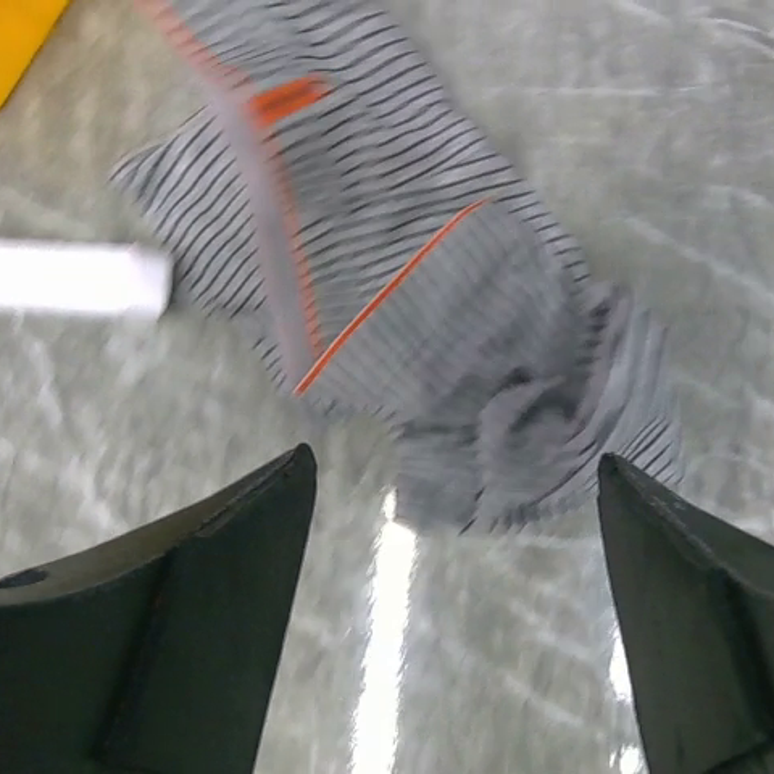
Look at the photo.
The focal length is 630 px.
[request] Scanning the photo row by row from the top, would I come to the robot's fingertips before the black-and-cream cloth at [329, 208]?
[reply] No.
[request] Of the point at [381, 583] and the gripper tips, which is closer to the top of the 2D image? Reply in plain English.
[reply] The gripper tips are closer to the top edge than the point at [381, 583].
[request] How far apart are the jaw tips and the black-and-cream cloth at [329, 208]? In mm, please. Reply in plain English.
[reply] The straight-line distance between the gripper tips and the black-and-cream cloth at [329, 208] is 175 mm.
